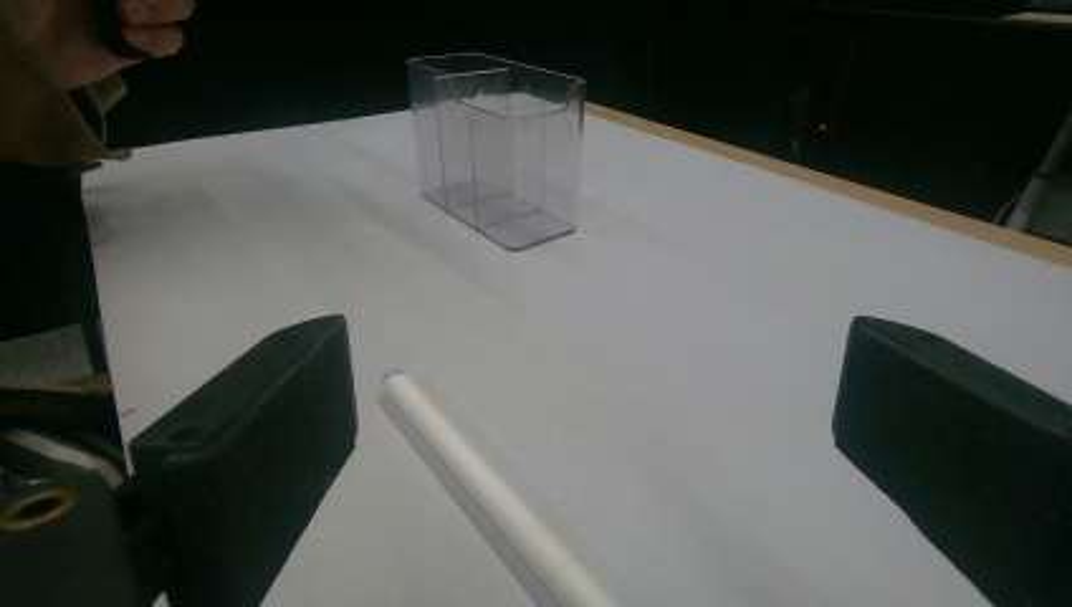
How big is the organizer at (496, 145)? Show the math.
Physical size ≈ 12.9 cm
Edge pixels: (489, 238), (497, 58)
Apparent size = √((497 - 489)² + (238 - 58)²) = 180 px
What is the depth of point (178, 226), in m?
0.39
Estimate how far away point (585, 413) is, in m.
0.24
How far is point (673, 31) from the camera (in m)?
1.61
